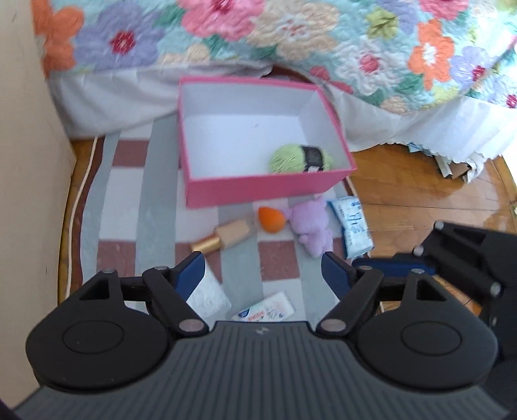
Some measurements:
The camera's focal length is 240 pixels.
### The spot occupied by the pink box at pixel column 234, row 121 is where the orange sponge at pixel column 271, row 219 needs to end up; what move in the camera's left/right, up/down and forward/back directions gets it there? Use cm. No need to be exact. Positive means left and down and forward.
(7, -20, 10)

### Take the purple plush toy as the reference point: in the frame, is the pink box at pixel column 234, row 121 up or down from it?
up

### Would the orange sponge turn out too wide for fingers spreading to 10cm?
no

